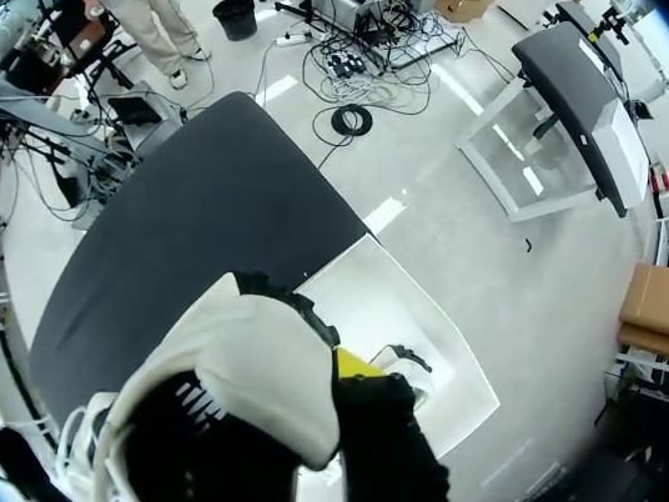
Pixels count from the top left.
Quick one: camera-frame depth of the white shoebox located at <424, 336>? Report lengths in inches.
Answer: around 16 in
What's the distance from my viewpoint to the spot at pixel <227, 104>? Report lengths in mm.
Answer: around 425 mm
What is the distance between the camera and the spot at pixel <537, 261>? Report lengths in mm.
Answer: around 1226 mm
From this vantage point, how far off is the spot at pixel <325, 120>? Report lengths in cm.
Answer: around 123 cm
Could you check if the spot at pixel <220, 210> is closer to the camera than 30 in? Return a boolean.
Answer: true
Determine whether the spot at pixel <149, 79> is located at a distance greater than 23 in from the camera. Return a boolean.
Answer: true
